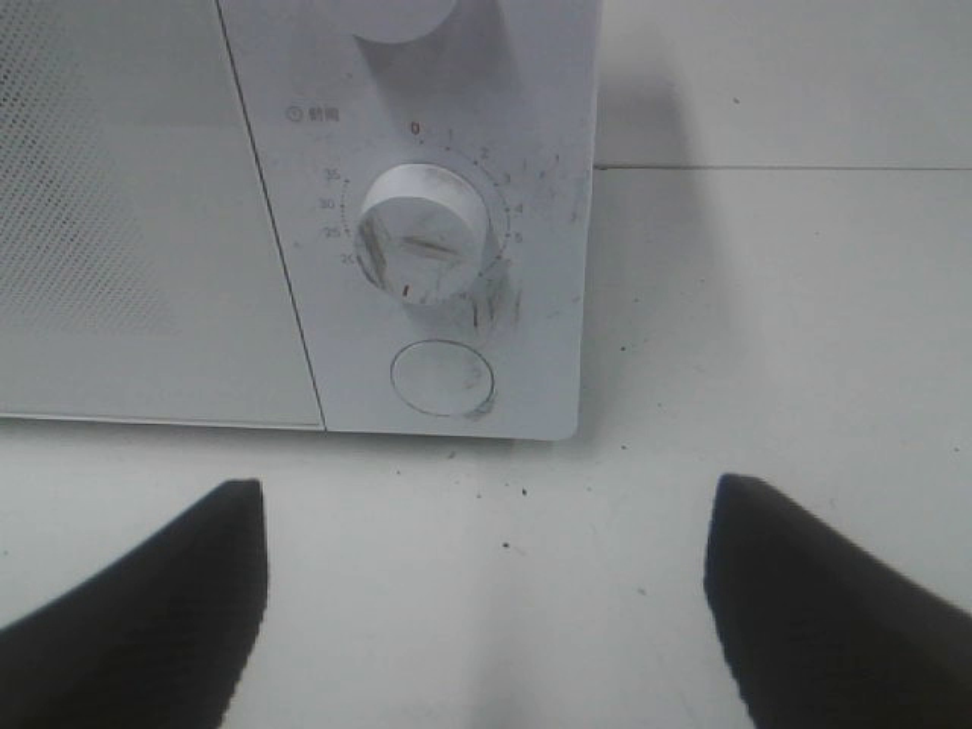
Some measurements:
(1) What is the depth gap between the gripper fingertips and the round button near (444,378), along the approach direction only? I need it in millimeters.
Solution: 137 millimeters
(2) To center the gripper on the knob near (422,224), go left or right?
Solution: Left
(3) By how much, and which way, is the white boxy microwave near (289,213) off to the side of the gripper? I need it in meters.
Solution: Left by 0.056 meters
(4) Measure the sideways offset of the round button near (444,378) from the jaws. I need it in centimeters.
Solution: Left by 1.2 centimeters
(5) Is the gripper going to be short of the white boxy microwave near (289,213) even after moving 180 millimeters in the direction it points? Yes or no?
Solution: No
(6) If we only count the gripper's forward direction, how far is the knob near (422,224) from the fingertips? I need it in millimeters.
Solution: 99 millimeters
